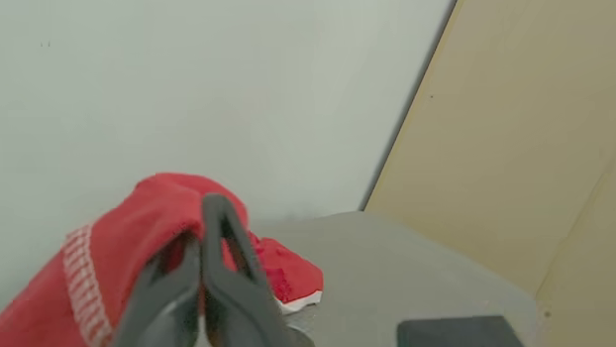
depth reading for the spot at (x=384, y=146)	157 centimeters
true distance the spot at (x=393, y=25) to the spot at (x=301, y=162)	45 centimeters
depth reading for the spot at (x=584, y=277)	129 centimeters
depth at the spot at (x=562, y=92)	131 centimeters
range to the spot at (x=301, y=162)	123 centimeters
depth to the spot at (x=393, y=25)	135 centimeters
the spot at (x=384, y=146) ↔ the spot at (x=584, y=0) distance	59 centimeters
the spot at (x=584, y=0) range from camera	128 centimeters
